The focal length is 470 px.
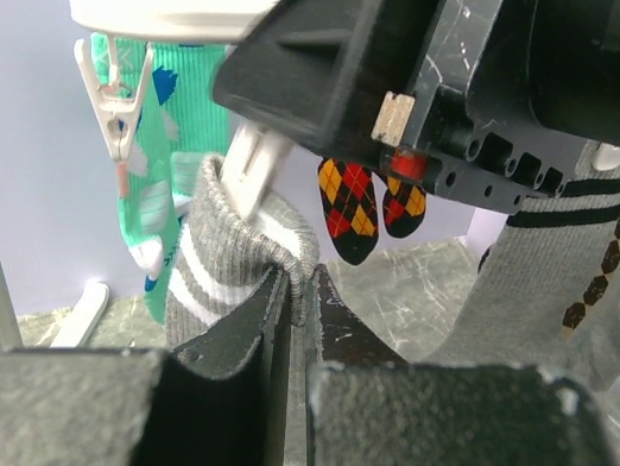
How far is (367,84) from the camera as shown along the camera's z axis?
9.1 centimetres

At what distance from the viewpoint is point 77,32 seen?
47.4cm

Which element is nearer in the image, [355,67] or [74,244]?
[355,67]

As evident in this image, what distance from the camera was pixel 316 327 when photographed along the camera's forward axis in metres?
0.09

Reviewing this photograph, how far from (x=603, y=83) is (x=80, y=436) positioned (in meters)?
0.09

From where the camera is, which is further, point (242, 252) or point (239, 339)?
point (242, 252)

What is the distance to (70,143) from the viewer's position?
538mm

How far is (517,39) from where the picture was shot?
8.2 centimetres

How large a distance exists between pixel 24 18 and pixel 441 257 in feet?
2.30

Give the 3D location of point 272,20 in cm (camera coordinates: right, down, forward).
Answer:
(-1.1, -6.1, 13.0)

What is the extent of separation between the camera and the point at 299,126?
0.11m

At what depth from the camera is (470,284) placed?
0.80 metres

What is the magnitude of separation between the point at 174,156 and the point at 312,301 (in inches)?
16.82

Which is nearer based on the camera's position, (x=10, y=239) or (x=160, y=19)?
(x=160, y=19)

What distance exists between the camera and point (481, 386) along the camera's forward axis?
0.107ft

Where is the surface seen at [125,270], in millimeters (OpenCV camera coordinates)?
(-261, 53, 664)

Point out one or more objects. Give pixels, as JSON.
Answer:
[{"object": "grey dark-striped sock", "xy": [525, 274]}]

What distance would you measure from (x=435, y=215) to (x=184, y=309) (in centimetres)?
73.9
